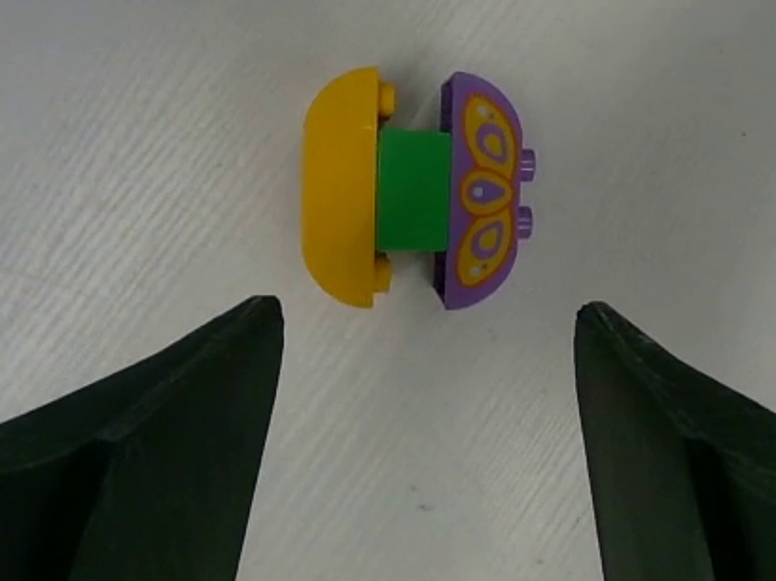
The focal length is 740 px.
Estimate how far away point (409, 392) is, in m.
0.230
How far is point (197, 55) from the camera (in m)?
0.212
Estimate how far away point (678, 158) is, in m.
0.234
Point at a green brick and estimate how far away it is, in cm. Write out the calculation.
Location: (413, 158)
Edge pixels: (411, 249), (415, 130)
Apparent span = sqrt((415 - 411)^2 + (249 - 130)^2) = 119 px
Real span: about 3.1 cm
Depth = focal length * real span / apparent span = 740 * 3.1 / 119 = 19.3 cm
